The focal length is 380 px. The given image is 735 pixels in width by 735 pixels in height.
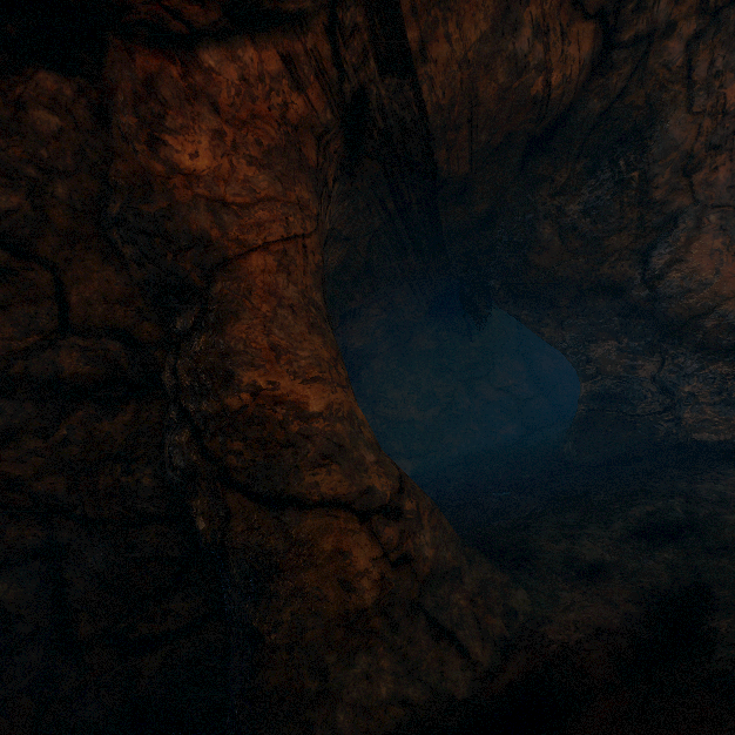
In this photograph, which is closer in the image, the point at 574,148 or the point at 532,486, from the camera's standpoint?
the point at 574,148

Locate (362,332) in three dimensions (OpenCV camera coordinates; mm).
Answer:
(-139, -919, 10061)

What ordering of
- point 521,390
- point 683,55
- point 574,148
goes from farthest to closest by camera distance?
point 521,390 → point 574,148 → point 683,55

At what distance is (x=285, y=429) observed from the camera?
2841 millimetres

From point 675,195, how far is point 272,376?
560 centimetres

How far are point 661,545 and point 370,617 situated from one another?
277 centimetres

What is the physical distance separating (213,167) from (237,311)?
1.14 m

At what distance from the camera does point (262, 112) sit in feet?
10.2

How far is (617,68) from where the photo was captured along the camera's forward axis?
13.7 ft

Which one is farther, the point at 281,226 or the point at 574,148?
the point at 574,148

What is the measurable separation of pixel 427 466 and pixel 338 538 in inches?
375

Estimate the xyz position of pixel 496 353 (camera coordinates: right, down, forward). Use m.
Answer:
(4.56, -0.47, 13.37)

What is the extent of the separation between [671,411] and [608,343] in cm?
151

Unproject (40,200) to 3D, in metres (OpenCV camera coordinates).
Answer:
(-2.60, -1.33, 2.97)

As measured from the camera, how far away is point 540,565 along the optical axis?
343 centimetres

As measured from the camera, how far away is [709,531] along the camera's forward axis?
3.46 metres

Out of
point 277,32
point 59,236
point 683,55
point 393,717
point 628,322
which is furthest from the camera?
point 628,322

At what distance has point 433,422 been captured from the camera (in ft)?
40.9

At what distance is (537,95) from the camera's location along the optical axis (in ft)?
13.3

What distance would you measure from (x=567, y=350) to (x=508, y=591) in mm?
5717

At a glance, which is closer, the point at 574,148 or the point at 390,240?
the point at 574,148

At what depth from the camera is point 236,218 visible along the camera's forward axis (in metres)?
3.00

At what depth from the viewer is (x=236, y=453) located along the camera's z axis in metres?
2.87
